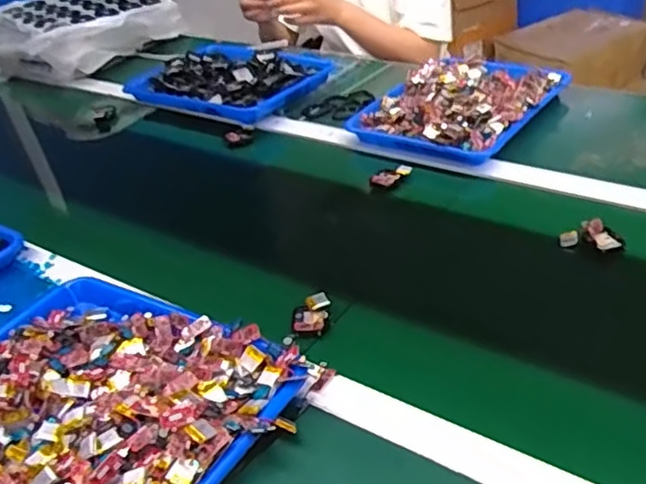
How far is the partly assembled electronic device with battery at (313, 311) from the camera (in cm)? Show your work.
Edge pixels: (318, 292), (317, 337)
Actual size: about 4.7 cm
Size in pixels = sqrt((318 - 317)^2 + (337 - 292)^2) = 45 px
Focal length: about 630 px
Distance from the camera = focal length * actual size / size in pixels = 630 * 4.7 / 45 = 65.8 cm
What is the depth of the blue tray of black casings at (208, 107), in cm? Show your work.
Edge pixels: (123, 88), (333, 64)
Actual size: about 38.0 cm
Size in pixels = sqrt((333 - 123)^2 + (88 - 64)^2) = 211 px
Distance from the camera = focal length * actual size / size in pixels = 630 * 38.0 / 211 = 113.5 cm
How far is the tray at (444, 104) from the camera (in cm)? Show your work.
Edge pixels: (346, 127), (570, 76)
Actual size: about 35.5 cm
Size in pixels = sqrt((570 - 346)^2 + (127 - 76)^2) = 230 px
Distance from the camera = focal length * actual size / size in pixels = 630 * 35.5 / 230 = 97.2 cm
